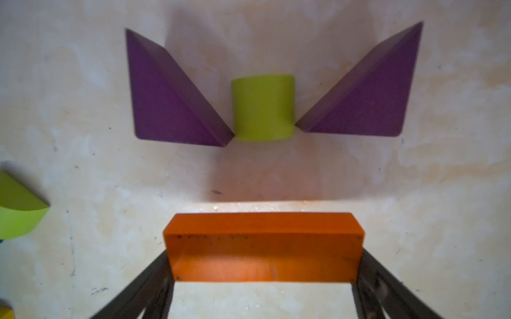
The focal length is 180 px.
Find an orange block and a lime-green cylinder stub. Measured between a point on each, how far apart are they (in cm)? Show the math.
Orange block: at (233, 247), depth ≈ 7.7 cm
Lime-green cylinder stub: at (263, 94), depth ≈ 9.0 cm
Offset in the image plane ≈ 6.7 cm
Depth offset = 9.0 − 7.7 = 1.3 cm
Total distance = √(offset in the image plane² + depth offset²) = √(6.7² + 1.3²) = 6.8 cm
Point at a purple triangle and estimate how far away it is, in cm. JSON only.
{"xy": [174, 115], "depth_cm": 8.1}
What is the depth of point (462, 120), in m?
0.107
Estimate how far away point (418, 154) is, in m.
0.112
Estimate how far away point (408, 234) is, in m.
0.125
